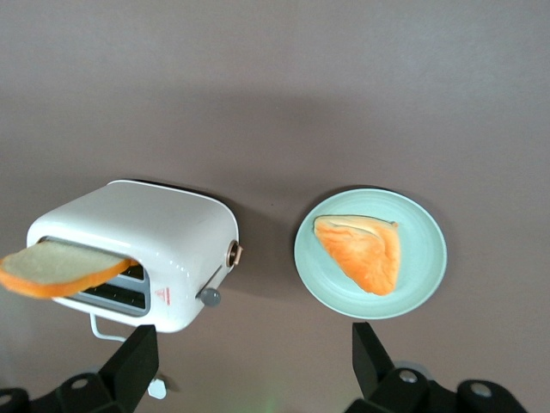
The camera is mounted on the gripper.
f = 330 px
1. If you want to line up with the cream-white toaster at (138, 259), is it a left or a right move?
Left.
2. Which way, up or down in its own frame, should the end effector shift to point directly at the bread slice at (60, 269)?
Down.
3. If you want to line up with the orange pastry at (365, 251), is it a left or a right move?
Right.
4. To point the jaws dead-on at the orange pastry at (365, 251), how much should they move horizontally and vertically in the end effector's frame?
4.7 inches right, 1.5 inches down.
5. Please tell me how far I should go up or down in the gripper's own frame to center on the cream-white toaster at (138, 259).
1.2 inches down.
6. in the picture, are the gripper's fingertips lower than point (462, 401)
No.
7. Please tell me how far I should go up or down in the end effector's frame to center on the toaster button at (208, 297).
3.1 inches down.
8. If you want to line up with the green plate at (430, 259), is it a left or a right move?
Right.
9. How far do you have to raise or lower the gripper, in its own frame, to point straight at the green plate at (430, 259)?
2.1 inches down.
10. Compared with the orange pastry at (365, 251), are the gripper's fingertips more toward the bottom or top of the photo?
Bottom.
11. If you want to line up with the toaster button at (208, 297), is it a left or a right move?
Left.
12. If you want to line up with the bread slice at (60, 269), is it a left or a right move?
Left.
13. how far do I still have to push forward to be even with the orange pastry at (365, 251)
About 10.4 inches.
